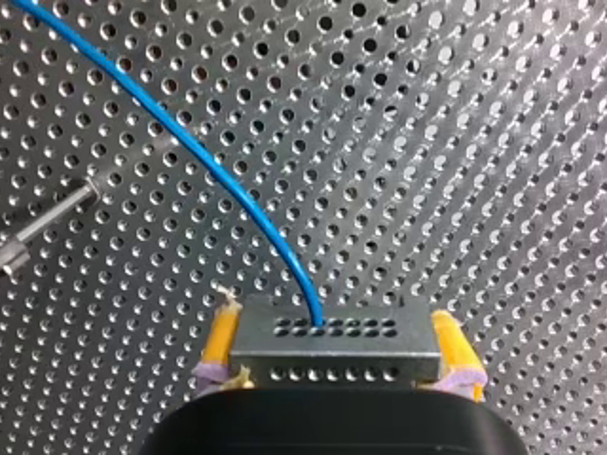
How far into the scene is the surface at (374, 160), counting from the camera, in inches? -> 13.7 in
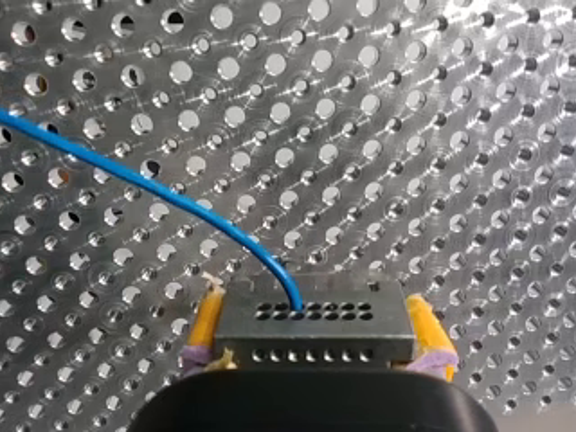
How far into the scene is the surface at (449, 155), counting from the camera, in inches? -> 9.7 in
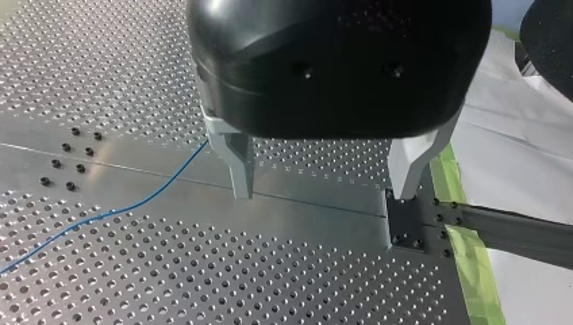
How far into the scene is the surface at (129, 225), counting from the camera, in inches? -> 19.4 in
